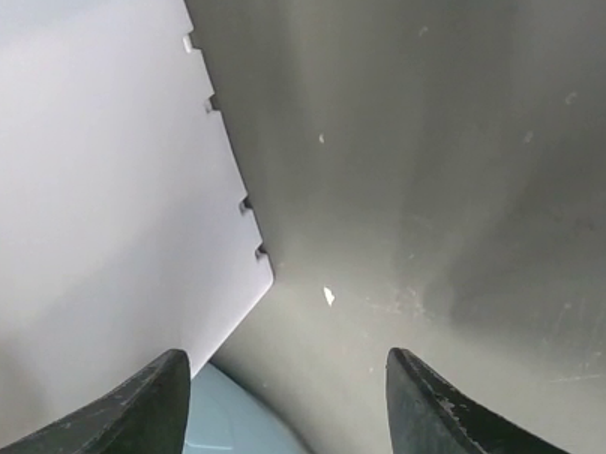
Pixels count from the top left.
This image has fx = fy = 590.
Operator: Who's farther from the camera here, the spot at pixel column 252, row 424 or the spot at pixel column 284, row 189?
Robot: When the spot at pixel column 252, row 424 and the spot at pixel column 284, row 189 are compared by camera distance, the farther is the spot at pixel column 252, row 424.
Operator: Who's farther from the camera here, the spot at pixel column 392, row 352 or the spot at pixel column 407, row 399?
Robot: When the spot at pixel column 392, row 352 and the spot at pixel column 407, row 399 are compared by camera distance, the farther is the spot at pixel column 392, row 352.
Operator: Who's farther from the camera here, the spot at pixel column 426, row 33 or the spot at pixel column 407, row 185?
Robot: When the spot at pixel column 426, row 33 and the spot at pixel column 407, row 185 are compared by camera distance, the farther is the spot at pixel column 407, row 185.
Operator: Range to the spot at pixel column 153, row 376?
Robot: From the viewpoint of this photo, the spot at pixel column 153, row 376 is 11.6 centimetres away.
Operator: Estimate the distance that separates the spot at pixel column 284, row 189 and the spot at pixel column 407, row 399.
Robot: The Euclidean distance from the spot at pixel column 284, row 189 to the spot at pixel column 407, row 399 measures 6.5 centimetres.
